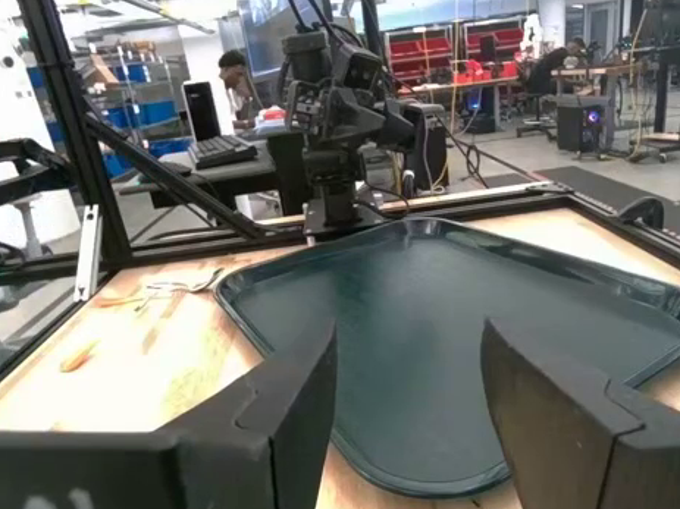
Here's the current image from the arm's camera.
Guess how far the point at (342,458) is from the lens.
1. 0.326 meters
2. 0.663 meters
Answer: 1
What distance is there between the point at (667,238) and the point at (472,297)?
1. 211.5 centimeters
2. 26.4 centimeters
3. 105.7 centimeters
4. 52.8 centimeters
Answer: 2
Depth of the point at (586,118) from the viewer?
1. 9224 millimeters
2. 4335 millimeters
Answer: 2
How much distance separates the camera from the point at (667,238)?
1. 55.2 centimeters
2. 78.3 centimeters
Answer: 1
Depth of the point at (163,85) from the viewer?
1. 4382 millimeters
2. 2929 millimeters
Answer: 1
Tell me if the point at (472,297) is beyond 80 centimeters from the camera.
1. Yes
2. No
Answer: 2
